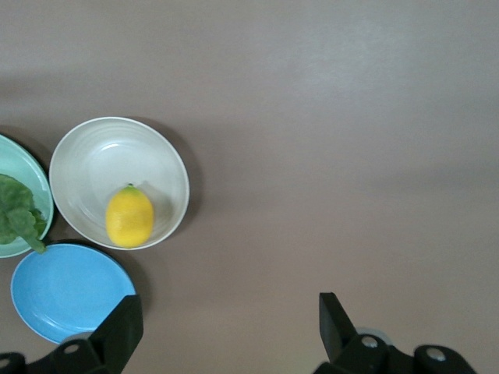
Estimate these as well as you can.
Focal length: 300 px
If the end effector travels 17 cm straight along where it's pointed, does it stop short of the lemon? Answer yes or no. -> Yes
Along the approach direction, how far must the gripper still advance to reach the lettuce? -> 27.1 cm
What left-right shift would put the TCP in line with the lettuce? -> Left by 32.6 cm
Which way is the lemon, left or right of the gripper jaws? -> Left
